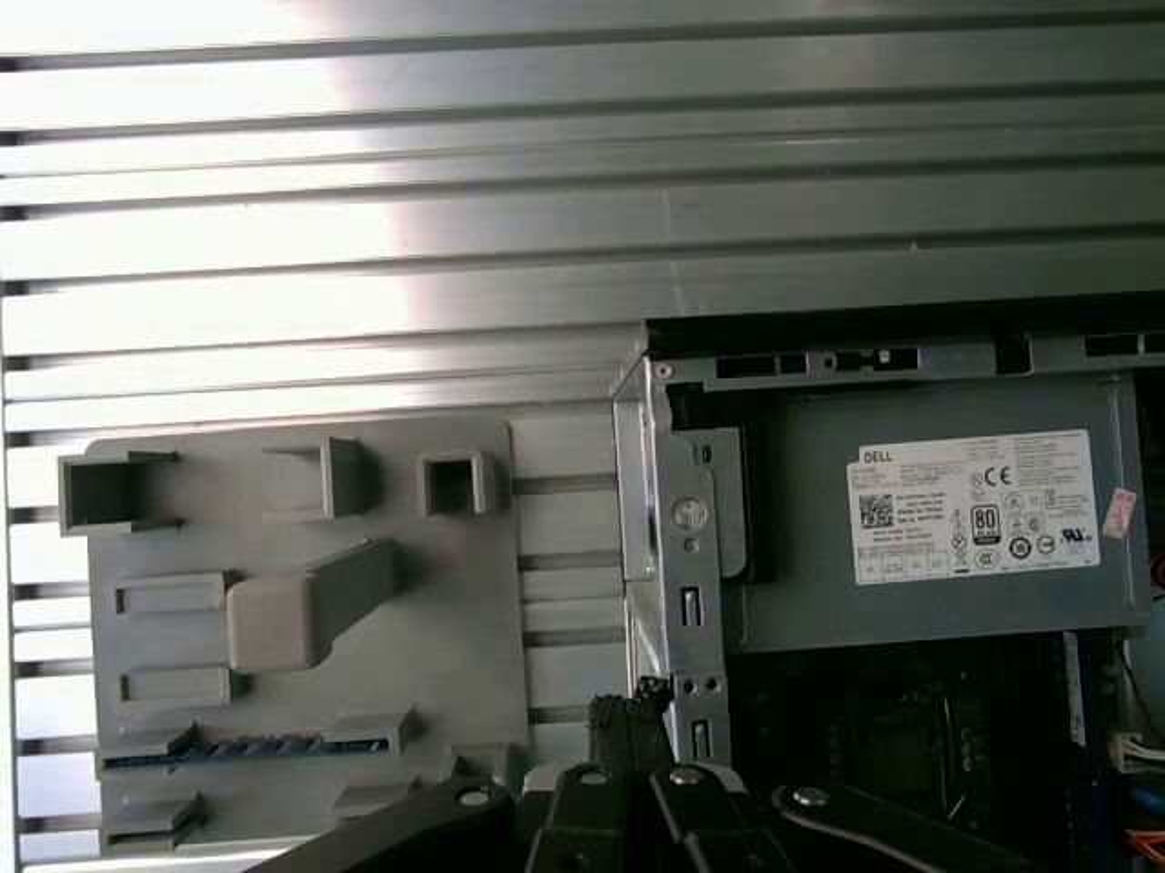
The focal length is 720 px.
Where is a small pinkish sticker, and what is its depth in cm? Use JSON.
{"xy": [1114, 515], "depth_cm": 22.2}
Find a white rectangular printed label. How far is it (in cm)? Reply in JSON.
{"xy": [974, 508], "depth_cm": 22.2}
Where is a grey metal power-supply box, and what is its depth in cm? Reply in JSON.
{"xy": [801, 582], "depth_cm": 22.0}
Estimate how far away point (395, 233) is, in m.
0.38
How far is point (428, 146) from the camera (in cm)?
38.1
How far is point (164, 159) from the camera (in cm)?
38.0
